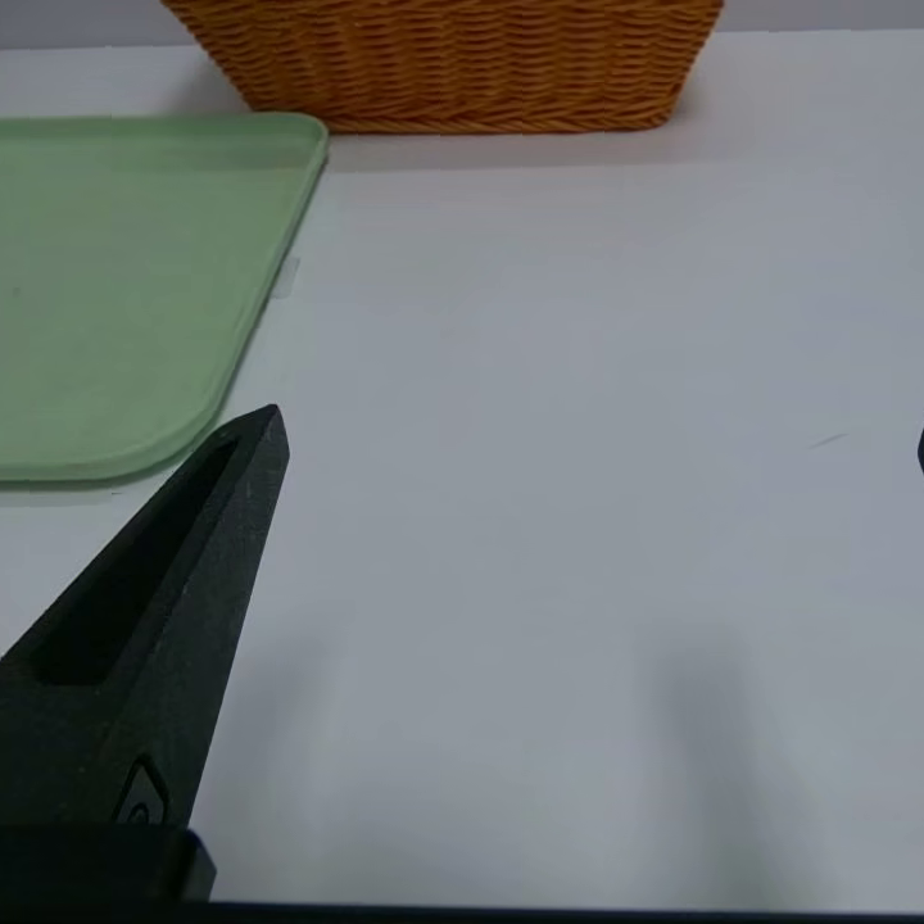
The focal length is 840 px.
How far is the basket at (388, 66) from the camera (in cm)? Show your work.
Physical size ≈ 23.8 cm
Opposite edges: (220, 66), (691, 66)
Size in the image = 691 - 220 = 471 px
Depth = focal length × physical size / size in the image = 840 × 23.8 / 471 = 42.4 cm
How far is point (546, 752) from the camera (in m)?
0.18
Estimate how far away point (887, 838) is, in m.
0.17
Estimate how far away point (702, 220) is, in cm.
37.5
